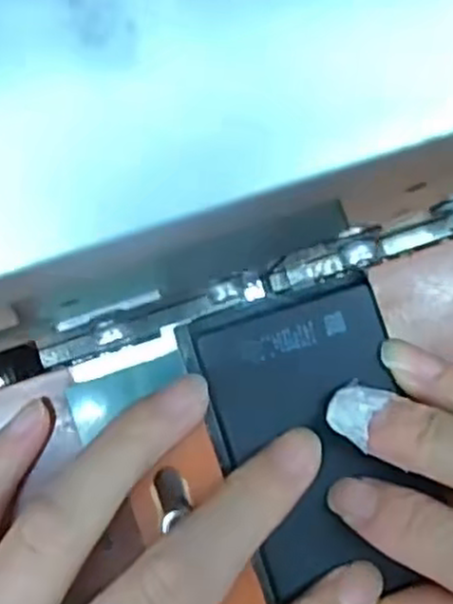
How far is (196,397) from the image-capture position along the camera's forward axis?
170 millimetres

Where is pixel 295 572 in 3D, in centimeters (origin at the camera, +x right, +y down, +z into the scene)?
(1.7, 6.7, 18.2)

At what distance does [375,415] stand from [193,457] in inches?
1.72

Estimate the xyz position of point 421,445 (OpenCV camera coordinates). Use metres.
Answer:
(0.044, 0.032, 0.168)

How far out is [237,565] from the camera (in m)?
0.16

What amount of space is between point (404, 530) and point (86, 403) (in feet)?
0.26

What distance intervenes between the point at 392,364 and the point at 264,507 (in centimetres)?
5.0

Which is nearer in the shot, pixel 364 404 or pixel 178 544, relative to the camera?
pixel 178 544

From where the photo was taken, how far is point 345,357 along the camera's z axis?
0.615ft

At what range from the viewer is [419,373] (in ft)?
0.60

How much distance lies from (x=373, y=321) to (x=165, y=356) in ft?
0.18

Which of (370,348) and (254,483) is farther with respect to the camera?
(370,348)

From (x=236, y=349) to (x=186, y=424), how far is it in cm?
2.7

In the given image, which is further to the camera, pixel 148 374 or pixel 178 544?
pixel 148 374

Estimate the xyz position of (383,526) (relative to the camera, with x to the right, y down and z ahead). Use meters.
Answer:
(0.036, 0.051, 0.170)

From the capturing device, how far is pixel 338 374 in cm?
18.7

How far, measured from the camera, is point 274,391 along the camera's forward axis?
185 mm

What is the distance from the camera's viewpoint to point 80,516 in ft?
0.49

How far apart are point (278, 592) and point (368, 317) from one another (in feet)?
0.23

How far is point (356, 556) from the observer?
18.2cm

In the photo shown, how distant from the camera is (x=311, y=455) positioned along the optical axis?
17.8cm
